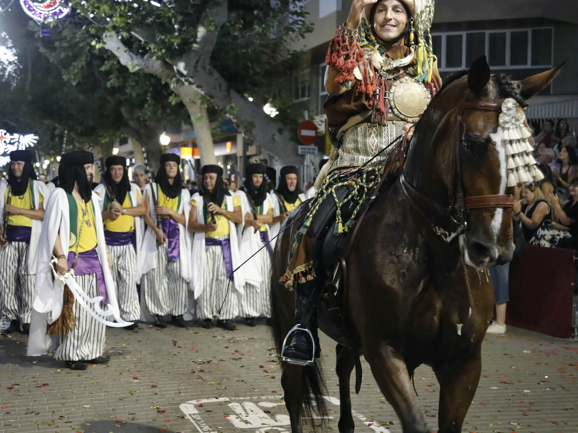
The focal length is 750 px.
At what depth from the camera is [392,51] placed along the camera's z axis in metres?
4.51

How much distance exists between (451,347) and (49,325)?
230 inches

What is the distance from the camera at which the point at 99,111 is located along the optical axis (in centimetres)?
3378

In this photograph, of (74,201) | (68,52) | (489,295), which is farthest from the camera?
(68,52)

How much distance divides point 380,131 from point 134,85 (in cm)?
2063

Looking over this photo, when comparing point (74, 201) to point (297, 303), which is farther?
point (74, 201)

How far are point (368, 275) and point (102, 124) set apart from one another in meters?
32.7

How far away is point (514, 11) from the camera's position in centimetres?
2362

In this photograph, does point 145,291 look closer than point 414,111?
No

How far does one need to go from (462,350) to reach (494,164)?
1.03m

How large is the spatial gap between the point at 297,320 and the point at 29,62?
41151mm

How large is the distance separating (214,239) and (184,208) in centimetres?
68

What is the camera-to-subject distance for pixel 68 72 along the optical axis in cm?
3057

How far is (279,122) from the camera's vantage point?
1912cm

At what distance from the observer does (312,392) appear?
17.3ft

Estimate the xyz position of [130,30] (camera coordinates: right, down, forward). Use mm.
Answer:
(-3776, -4458, 17652)

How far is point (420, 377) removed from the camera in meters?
8.18

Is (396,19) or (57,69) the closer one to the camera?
(396,19)

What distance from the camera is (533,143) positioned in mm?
3210

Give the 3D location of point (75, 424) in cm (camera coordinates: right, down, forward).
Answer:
(-175, 171, 608)

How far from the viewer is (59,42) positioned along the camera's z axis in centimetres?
2729

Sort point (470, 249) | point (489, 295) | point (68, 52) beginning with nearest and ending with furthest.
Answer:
1. point (470, 249)
2. point (489, 295)
3. point (68, 52)

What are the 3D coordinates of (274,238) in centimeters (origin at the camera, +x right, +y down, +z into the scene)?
(-11, 17, 573)
